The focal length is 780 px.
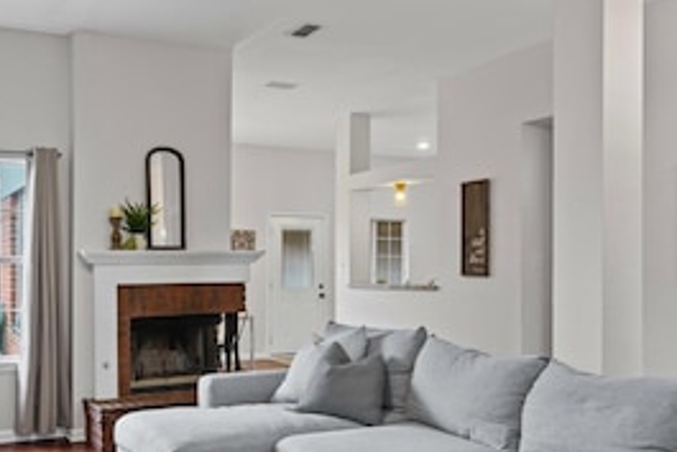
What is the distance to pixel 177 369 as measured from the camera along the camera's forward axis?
5.84 metres

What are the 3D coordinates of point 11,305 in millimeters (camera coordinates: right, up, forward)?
(-2407, -585, 5506)

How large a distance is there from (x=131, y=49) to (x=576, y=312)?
12.1 feet

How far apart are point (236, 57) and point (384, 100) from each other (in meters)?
1.99

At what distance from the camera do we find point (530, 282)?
20.5ft

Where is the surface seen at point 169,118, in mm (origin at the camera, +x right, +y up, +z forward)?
(-1286, 803, 5821)

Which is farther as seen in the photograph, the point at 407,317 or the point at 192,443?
the point at 407,317

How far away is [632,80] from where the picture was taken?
367 centimetres

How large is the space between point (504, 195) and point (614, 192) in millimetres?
2806

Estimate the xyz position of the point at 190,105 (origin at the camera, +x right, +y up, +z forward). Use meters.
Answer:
(-1.15, 0.91, 5.91)

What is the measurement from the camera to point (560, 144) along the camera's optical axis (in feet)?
12.8

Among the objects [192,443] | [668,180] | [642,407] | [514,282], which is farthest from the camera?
[514,282]

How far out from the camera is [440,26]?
561cm

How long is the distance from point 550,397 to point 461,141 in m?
4.06

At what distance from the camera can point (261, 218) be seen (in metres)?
10.1

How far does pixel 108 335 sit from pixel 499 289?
3.13 metres

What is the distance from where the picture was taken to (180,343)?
5.89m

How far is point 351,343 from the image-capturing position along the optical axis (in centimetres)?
427

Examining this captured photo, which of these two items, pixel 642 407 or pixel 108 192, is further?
pixel 108 192

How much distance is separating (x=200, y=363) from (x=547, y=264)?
2.86 meters

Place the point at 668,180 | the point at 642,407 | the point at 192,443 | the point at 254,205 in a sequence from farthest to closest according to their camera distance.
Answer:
the point at 254,205
the point at 668,180
the point at 192,443
the point at 642,407

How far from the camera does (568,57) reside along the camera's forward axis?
3.80 metres

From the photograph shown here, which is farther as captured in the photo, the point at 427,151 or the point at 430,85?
the point at 427,151
